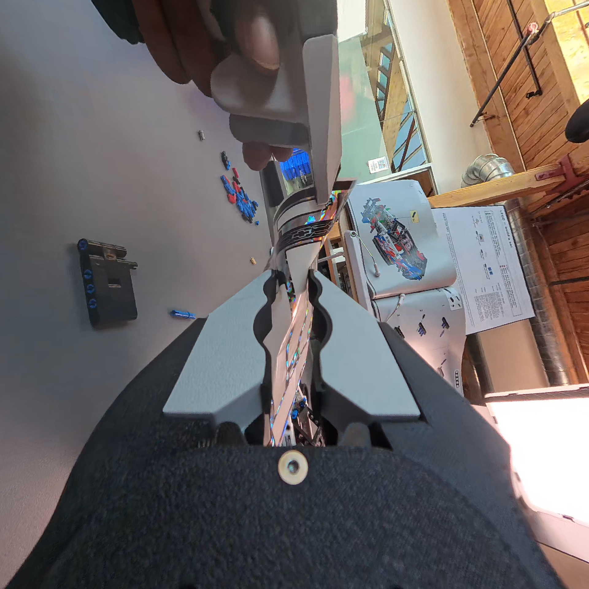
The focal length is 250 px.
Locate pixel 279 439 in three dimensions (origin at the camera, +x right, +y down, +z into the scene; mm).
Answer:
(-8, 78, 133)

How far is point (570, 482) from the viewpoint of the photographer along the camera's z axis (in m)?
0.407

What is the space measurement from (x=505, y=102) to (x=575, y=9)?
52.27 inches

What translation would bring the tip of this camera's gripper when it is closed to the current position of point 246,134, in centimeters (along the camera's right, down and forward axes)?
(-2.8, -7.8, -1.0)

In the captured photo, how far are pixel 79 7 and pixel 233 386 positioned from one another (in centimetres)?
27.6

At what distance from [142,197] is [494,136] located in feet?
16.496

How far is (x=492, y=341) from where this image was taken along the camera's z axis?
3.446m

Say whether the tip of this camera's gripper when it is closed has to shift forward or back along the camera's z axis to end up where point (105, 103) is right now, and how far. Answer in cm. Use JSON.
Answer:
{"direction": "forward", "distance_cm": 2.1}

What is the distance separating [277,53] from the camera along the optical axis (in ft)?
0.353

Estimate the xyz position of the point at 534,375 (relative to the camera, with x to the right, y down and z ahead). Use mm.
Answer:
(3008, 1021, 3096)

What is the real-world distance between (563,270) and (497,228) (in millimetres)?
3919

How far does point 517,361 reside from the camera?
3.236m

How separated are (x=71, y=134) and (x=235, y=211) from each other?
0.224 meters

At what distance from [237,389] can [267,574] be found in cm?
3.7

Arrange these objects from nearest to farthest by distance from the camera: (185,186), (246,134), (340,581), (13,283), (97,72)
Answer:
(340,581) → (13,283) → (246,134) → (97,72) → (185,186)

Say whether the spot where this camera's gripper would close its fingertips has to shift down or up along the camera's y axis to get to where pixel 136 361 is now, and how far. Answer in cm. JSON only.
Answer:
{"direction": "down", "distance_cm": 5.6}

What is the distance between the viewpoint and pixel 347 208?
19.61 inches

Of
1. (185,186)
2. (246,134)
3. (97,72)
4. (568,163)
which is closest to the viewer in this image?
(246,134)

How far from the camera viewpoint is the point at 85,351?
12.8 centimetres

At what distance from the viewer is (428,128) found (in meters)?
3.812

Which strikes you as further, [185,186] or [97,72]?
[185,186]

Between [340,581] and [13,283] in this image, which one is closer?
[340,581]

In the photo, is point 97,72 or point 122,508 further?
point 97,72

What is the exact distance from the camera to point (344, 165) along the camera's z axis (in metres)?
4.220

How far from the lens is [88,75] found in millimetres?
165

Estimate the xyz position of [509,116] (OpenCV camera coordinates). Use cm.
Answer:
(305.6, -252.8, 351.4)

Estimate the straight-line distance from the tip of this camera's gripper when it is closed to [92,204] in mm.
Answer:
128
